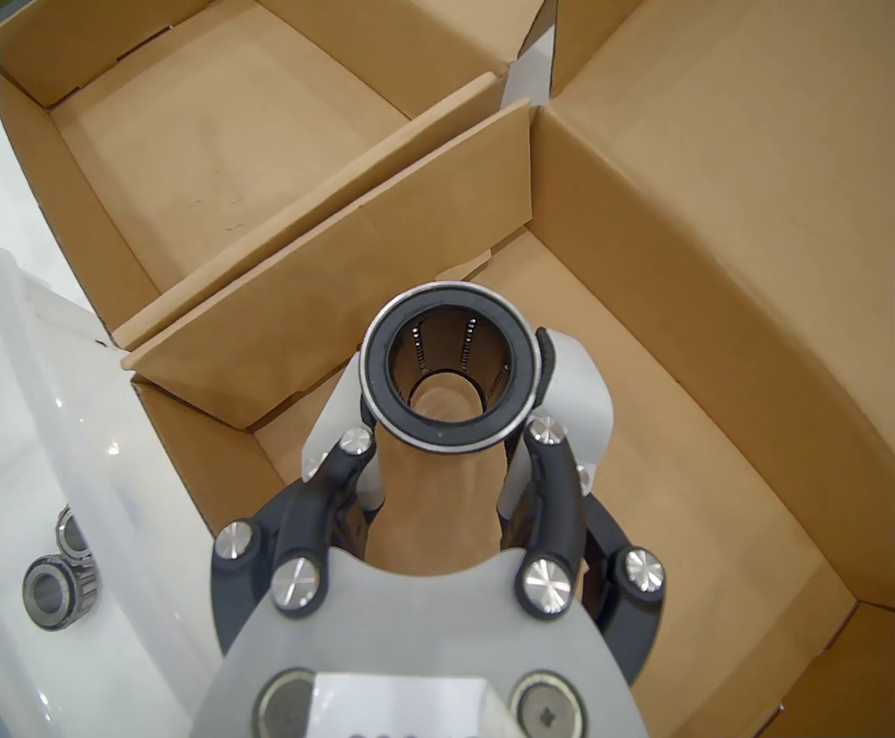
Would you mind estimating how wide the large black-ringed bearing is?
around 2.0 inches
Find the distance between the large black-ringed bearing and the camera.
around 4.1 inches
